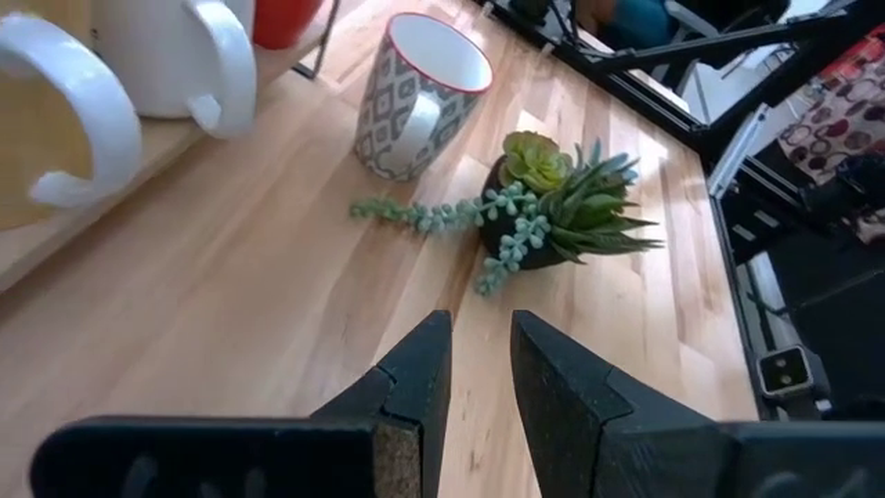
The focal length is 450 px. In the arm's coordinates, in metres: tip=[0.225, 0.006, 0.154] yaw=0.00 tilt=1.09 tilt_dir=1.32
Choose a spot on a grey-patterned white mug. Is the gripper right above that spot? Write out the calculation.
Grey-patterned white mug: at (397, 132)
Going straight down, the gripper lands at: (324, 478)
Gap right in the image ≈ 0.001 m
Gap up in the image ≈ 0.212 m
Image right, in the arm's axes = (cos(yaw), sin(yaw)) = (cos(0.00), sin(0.00)) = (1.000, 0.000)
Image up, in the arm's axes = (-sin(yaw), cos(yaw)) = (0.000, 1.000)
Move = gap right × image right + gap up × image up = 0.001 × (1.000, 0.000) + 0.212 × (0.000, 1.000) = (0.001, 0.212) m
Goal = tip + move = (0.225, 0.006) + (0.001, 0.212) = (0.226, 0.218) m
Distance to move = √(0.001² + 0.212²) = 0.212 m
Lined up (within 0.02 m)? 0.212 ≥ 0.02, so no
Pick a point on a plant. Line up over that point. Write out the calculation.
Plant: at (535, 163)
Going straight down, the gripper lands at: (324, 478)
Gap right in the image ≈ 0.108 m
Gap up in the image ≈ 0.216 m
Image right, in the arm's axes = (cos(yaw), sin(yaw)) = (cos(0.00), sin(0.00)) = (1.000, 0.000)
Image up, in the arm's axes = (-sin(yaw), cos(yaw)) = (0.000, 1.000)
Move = gap right × image right + gap up × image up = 0.108 × (1.000, 0.000) + 0.216 × (0.000, 1.000) = (0.108, 0.216) m
Goal = tip + move = (0.225, 0.006) + (0.108, 0.216) = (0.333, 0.222) m
Distance to move = √(0.108² + 0.216²) = 0.241 m
Already lined up (within 0.02 m)? 0.241 ≥ 0.02, so no
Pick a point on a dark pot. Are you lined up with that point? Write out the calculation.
Dark pot: at (542, 257)
Going straight down, the gripper lands at: (324, 478)
Gap right in the image ≈ 0.128 m
Gap up in the image ≈ 0.155 m
Image right, in the arm's axes = (cos(yaw), sin(yaw)) = (cos(0.00), sin(0.00)) = (1.000, 0.000)
Image up, in the arm's axes = (-sin(yaw), cos(yaw)) = (0.000, 1.000)
Move = gap right × image right + gap up × image up = 0.128 × (1.000, 0.000) + 0.155 × (0.000, 1.000) = (0.128, 0.155) m
Goal = tip + move = (0.225, 0.006) + (0.128, 0.155) = (0.353, 0.161) m
Distance to move = √(0.128² + 0.155²) = 0.201 m
Lined up (within 0.02 m)? 0.201 ≥ 0.02, so no
